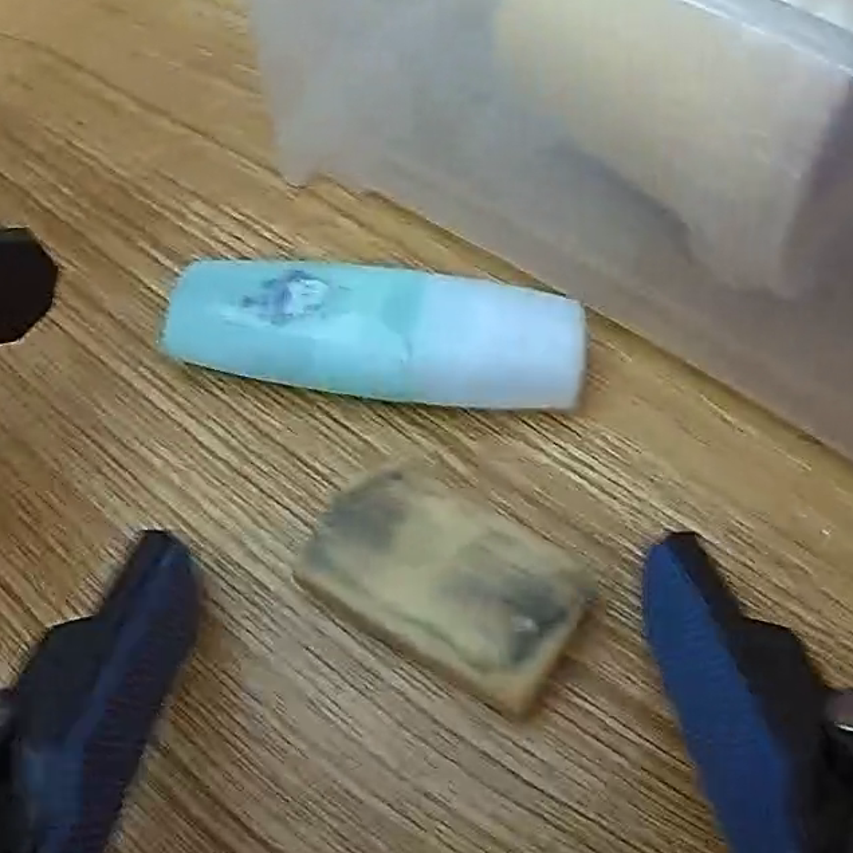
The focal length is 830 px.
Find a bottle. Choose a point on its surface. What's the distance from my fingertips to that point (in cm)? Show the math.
Where the fingertips would meet: at (421, 570), depth ≈ 12.9 cm
Bottle: at (310, 325), depth ≈ 13.1 cm
Ahead = object depth - fingertip depth = 13.1 - 12.9 = 0.2 cm
Right of the fingertips ≈ -1.8 cm
Down from the fingertips ≈ -3.9 cm
Total distance = √(ahead² + right² + down²) = √(0.2² + (-1.8)² + (-3.9)²) = 4.3 cm
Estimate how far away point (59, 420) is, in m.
0.137
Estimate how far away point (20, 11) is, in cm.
21.5
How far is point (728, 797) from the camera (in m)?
0.075
